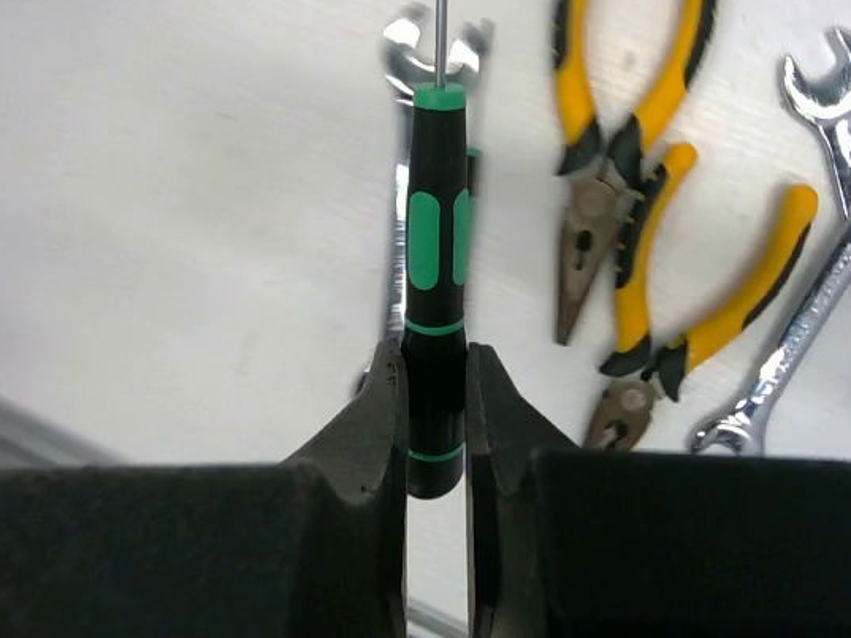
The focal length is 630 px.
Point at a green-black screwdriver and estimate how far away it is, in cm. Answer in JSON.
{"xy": [439, 217], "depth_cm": 12.5}
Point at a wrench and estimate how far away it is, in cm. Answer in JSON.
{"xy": [739, 431], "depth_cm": 25.6}
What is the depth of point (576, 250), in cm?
24.8
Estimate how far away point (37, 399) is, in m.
0.322
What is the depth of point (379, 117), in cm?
26.1
